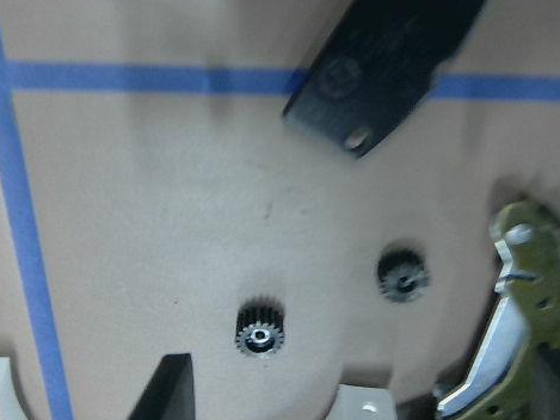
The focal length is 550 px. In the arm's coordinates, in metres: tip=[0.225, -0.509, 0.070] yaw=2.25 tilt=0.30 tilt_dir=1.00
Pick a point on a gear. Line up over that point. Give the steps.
Gear: pixel (258, 322)
Where the gripper would land: (328, 231)
Offset right in the picture ~ -0.032 m
Offset up in the picture ~ -0.041 m
Picture right, in the arm's axes = (cos(yaw), sin(yaw)) = (cos(2.25), sin(2.25)) = (-0.628, 0.778)
Picture up, in the arm's axes = (-sin(yaw), cos(yaw)) = (-0.778, -0.628)
Move = offset right * picture right + offset up * picture up = -0.032 * (-0.628, 0.778) + (-0.041) * (-0.778, -0.628) = (0.052, 0.001) m
Goal = tip + move = (0.225, -0.509) + (0.052, 0.001) = (0.277, -0.508) m
Distance to move = sqrt(0.052**2 + 0.001**2) = 0.052 m
Lined up to begin with (within 0.02 m)? 0.052 >= 0.02, so no
